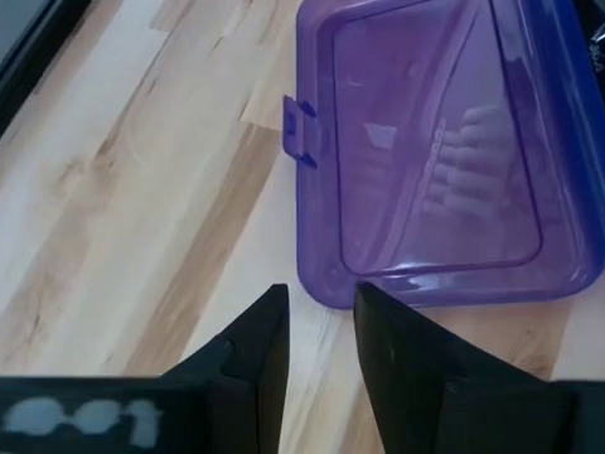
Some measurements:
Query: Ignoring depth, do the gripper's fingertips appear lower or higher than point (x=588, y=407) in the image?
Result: Higher.
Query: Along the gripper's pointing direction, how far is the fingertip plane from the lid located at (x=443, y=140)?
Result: 0.145 meters.
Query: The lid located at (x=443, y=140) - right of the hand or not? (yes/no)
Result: Yes.
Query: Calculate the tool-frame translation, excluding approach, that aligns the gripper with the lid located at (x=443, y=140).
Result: Right by 0.080 meters, up by 0.024 meters.
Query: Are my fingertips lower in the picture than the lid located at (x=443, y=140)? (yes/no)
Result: Yes.
